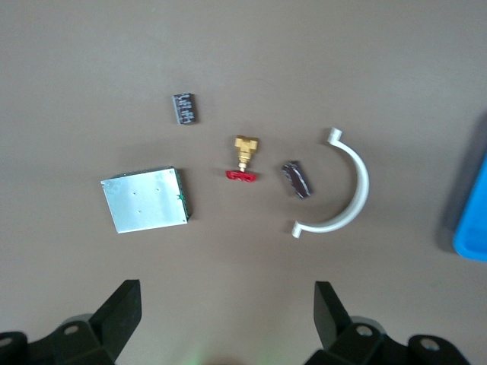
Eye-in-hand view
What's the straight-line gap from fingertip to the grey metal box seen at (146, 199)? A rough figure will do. 37 centimeters
